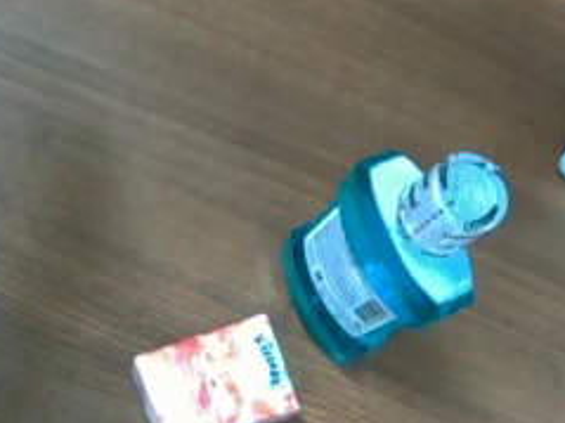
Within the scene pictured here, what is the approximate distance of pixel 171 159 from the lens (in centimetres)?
44.3

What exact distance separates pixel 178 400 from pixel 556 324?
24.7cm

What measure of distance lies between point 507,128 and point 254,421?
27.0 centimetres

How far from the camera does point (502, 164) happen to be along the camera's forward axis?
506 millimetres

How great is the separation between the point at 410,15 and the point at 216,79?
14.8 centimetres

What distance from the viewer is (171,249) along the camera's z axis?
16.73 inches

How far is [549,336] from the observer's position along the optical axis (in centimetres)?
47.2

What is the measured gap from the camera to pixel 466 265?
320 millimetres

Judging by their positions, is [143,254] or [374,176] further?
[143,254]

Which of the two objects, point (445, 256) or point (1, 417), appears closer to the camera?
point (445, 256)

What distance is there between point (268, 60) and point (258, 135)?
53 millimetres

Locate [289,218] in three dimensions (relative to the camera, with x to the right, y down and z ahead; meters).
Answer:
(0.004, 0.005, 0.451)

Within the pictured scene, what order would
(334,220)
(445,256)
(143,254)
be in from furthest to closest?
(143,254), (334,220), (445,256)

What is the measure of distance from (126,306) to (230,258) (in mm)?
64

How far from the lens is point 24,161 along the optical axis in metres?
0.419

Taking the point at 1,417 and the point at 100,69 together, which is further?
the point at 100,69

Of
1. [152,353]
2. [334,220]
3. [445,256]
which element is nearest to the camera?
[445,256]

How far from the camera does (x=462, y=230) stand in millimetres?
285

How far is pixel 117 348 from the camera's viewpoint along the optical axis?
398 millimetres

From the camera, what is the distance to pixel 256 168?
45.6 centimetres

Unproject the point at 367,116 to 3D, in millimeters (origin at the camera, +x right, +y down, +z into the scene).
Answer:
(54, -59, 490)

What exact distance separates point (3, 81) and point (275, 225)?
0.173m

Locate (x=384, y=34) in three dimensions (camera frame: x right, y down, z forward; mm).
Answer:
(67, -117, 516)
